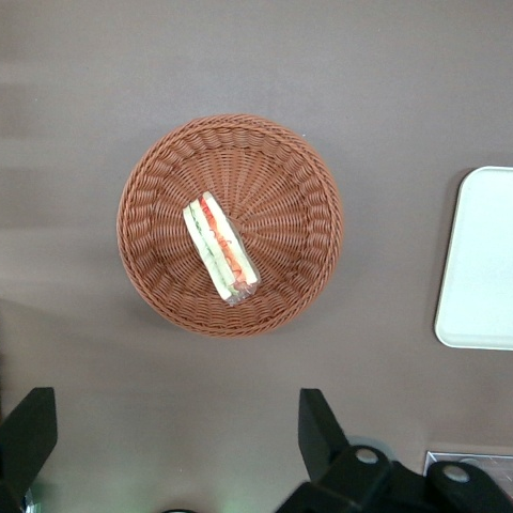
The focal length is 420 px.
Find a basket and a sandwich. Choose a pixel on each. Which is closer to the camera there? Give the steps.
Basket: pixel (294, 181), depth ≈ 55.9 cm
Sandwich: pixel (221, 247), depth ≈ 50.5 cm
Comparison: 50.5 < 55.9
Answer: sandwich
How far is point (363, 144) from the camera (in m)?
0.56
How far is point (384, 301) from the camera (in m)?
0.61
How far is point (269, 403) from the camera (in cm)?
65.7
